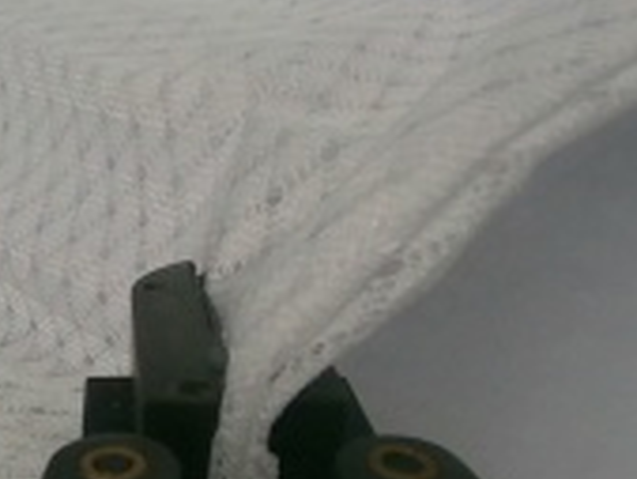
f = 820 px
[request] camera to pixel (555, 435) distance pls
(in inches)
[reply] About 5.1 inches.
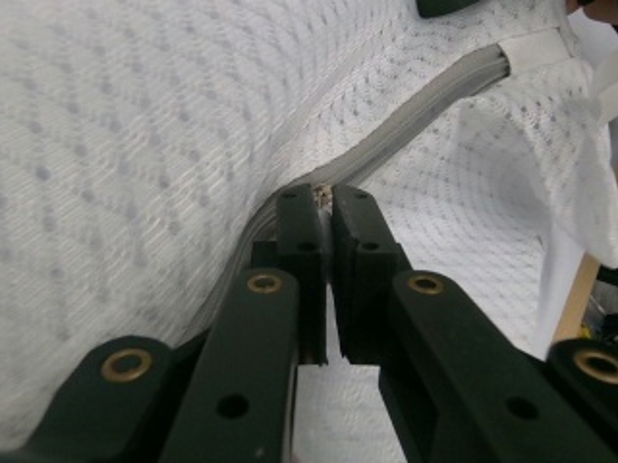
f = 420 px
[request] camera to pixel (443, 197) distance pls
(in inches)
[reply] About 5.8 inches.
